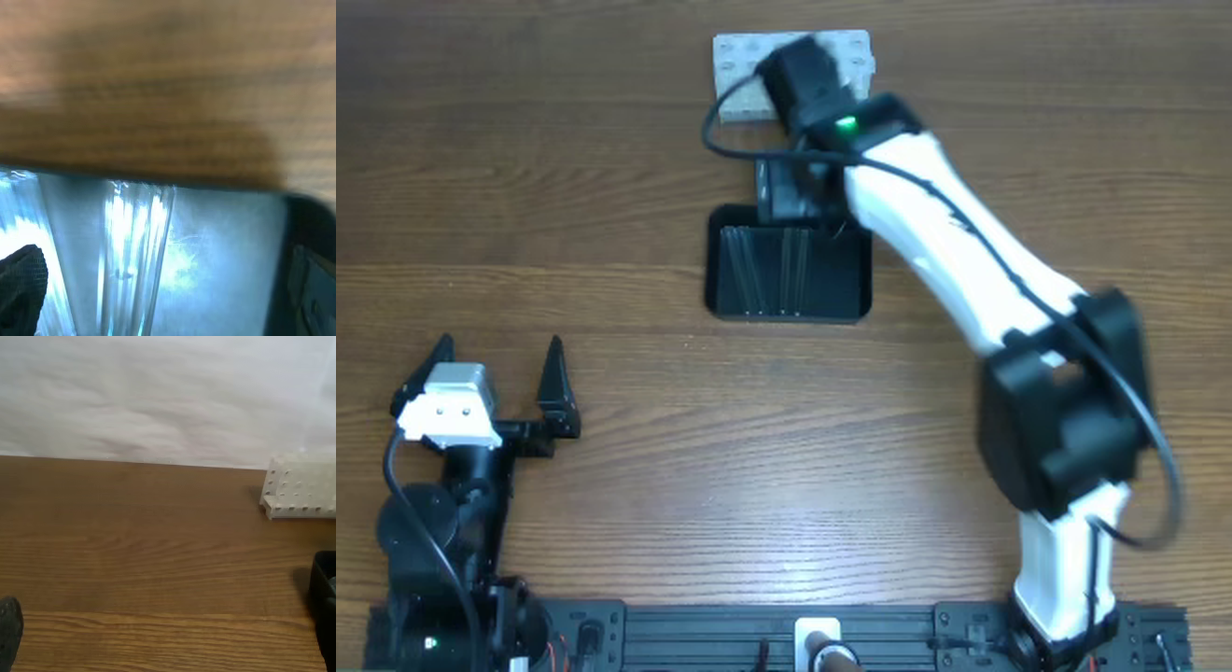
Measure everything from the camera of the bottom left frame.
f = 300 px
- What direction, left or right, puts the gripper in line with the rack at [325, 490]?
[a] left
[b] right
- b
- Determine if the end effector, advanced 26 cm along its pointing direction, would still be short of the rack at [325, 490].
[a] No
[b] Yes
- b
